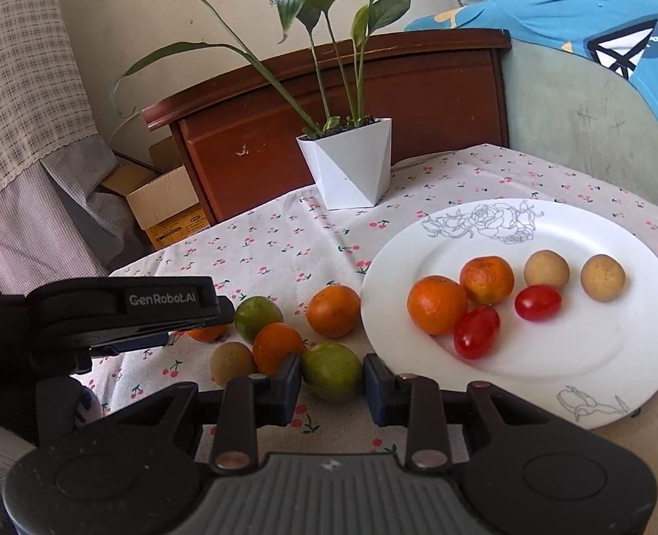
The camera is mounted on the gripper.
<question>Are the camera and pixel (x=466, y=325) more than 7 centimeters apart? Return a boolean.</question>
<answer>True</answer>
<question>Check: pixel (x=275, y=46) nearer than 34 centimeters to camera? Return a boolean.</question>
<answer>False</answer>
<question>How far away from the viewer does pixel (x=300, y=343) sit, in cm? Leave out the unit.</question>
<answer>16.6</answer>
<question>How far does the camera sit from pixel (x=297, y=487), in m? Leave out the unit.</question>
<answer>0.048</answer>
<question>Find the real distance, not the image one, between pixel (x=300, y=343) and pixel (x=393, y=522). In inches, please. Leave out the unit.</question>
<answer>5.1</answer>
